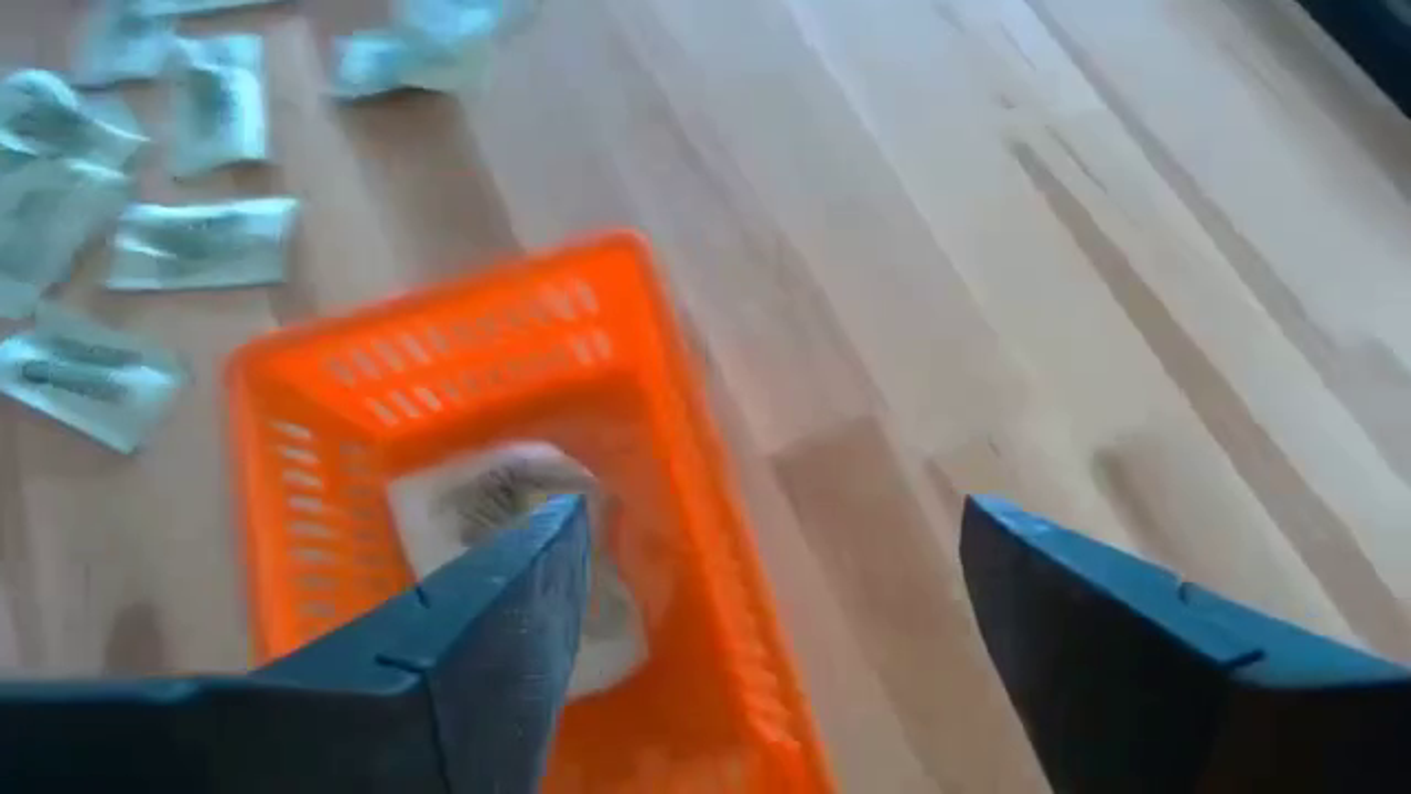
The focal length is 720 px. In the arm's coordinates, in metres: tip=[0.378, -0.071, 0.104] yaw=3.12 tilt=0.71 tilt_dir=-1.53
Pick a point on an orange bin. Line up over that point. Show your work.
Orange bin: pixel (532, 351)
Spot straight below the gripper: (771, 590)
Gap right in the image: about -0.071 m
Gap up in the image: about 0.067 m
Image right, in the arm's axes = (cos(yaw), sin(yaw)) = (cos(3.12), sin(3.12)) = (-1.000, 0.022)
Image up, in the arm's axes = (-sin(yaw), cos(yaw)) = (-0.022, -1.000)
Move = gap right * image right + gap up * image up = -0.071 * (-1.000, 0.022) + 0.067 * (-0.022, -1.000) = (0.070, -0.069) m
Target = tip + move = (0.378, -0.071) + (0.070, -0.069) = (0.448, -0.140) m
Distance to move = sqrt(0.070^2 + (-0.069)^2) = 0.098 m
Lined up before the move (within 0.02 m)? 0.098 >= 0.02, so no
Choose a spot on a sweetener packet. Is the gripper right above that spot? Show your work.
Sweetener packet: pixel (217, 78)
Spot straight below the gripper: (771, 590)
Gap right in the image: about -0.213 m
Gap up in the image: about 0.193 m
Image right, in the arm's axes = (cos(yaw), sin(yaw)) = (cos(3.12), sin(3.12)) = (-1.000, 0.022)
Image up, in the arm's axes = (-sin(yaw), cos(yaw)) = (-0.022, -1.000)
Move = gap right * image right + gap up * image up = -0.213 * (-1.000, 0.022) + 0.193 * (-0.022, -1.000) = (0.209, -0.198) m
Target = tip + move = (0.378, -0.071) + (0.209, -0.198) = (0.587, -0.269) m
Distance to move = sqrt(0.209^2 + (-0.198)^2) = 0.288 m
Lined up (within 0.02 m)? 0.288 >= 0.02, so no
